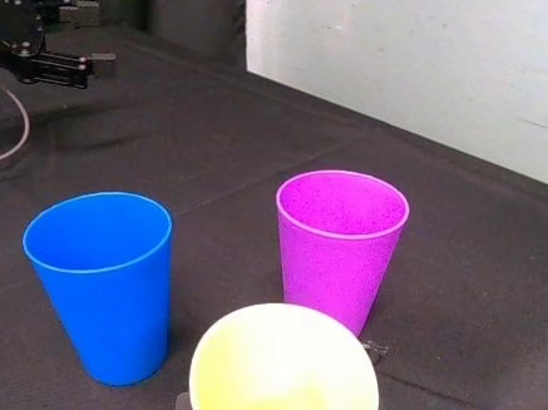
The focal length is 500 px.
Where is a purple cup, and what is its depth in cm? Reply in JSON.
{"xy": [340, 245], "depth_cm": 21.5}
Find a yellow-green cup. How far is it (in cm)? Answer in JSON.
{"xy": [279, 395], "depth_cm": 18.7}
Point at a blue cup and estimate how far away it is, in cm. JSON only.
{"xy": [102, 282], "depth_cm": 19.5}
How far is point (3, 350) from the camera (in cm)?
26.9
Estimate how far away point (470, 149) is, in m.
0.739
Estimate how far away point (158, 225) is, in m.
0.237
